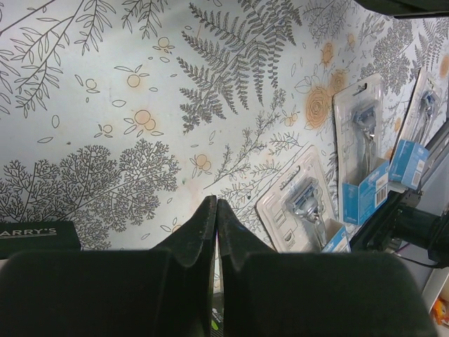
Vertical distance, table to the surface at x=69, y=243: 1.2 inches
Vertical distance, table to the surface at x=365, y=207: 0.9 inches
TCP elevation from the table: 2.9 inches
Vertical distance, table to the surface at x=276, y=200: 0.0 inches
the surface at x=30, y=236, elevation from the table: 0.8 inches
